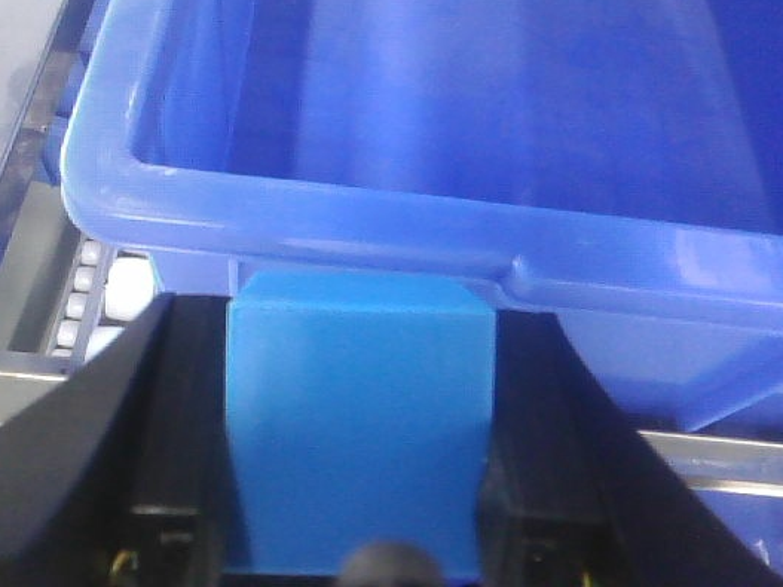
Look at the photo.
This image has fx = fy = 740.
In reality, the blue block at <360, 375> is 0.03 m wide.
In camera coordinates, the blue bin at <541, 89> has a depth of 0.45 m.
